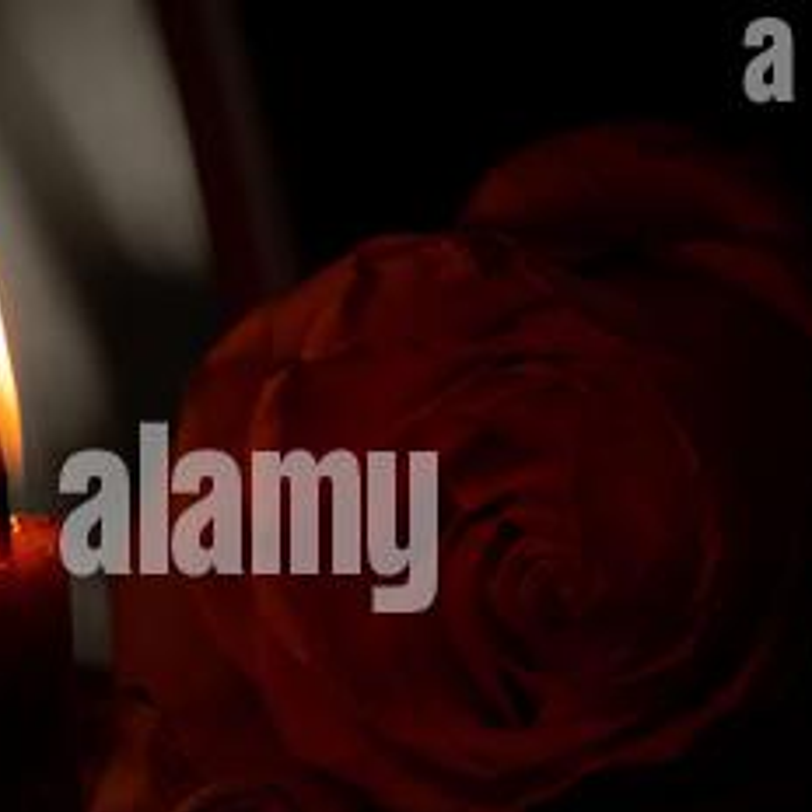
Is distance camera to the spot at pixel (554,82) smaller than 50 centimeters?
[A] No [B] Yes
[B]
Tell me how far into the scene the red rose sits, measured from the camera.
[A] 54.2 centimeters [B] 30.2 centimeters
[B]
Which one is closer to the lens, the spot at pixel (187,330) or the burning candle near (5,593), in this image?
[A] the spot at pixel (187,330) [B] the burning candle near (5,593)
[B]
